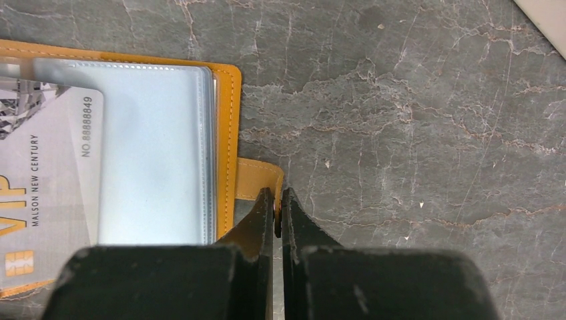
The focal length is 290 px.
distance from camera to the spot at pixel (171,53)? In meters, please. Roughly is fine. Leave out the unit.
0.13
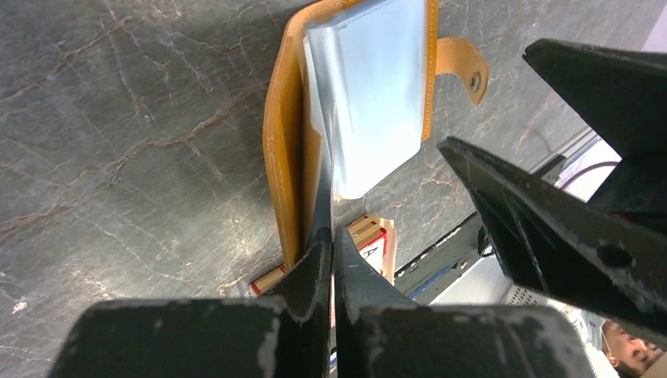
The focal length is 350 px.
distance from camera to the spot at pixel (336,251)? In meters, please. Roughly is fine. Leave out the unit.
0.11
